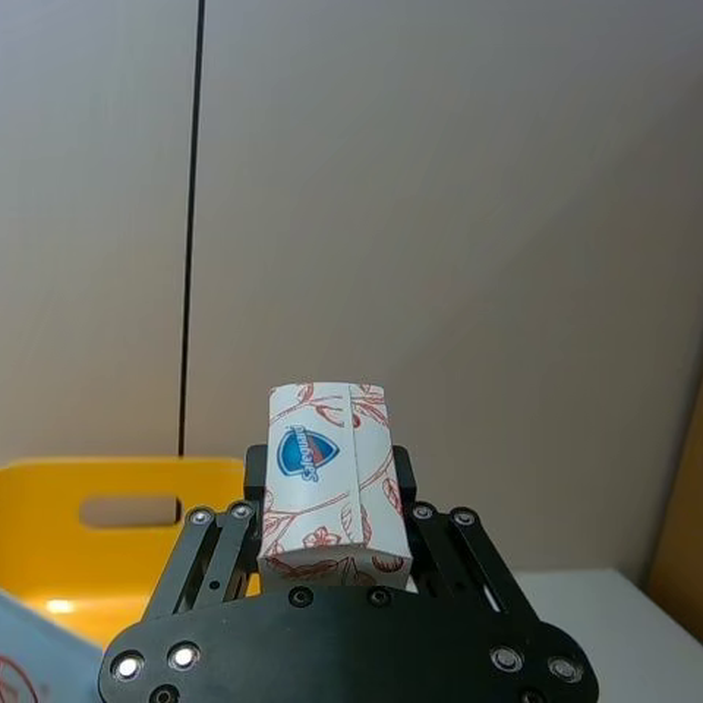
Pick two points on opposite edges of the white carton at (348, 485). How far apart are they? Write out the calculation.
Physical size ≈ 3.3 cm
Opposite edges: (267, 485), (397, 485)
Size in the image = 397 - 267 = 130 px
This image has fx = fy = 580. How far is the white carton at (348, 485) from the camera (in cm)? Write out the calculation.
Depth = focal length × physical size / size in the image = 580 × 3.3 / 130 = 14.7 cm
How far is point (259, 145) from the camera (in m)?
0.402
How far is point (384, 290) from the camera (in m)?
0.444
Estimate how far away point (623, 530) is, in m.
0.544
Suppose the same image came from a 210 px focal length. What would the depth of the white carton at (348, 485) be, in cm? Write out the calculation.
Depth = focal length × physical size / size in the image = 210 × 3.3 / 130 = 5.3 cm
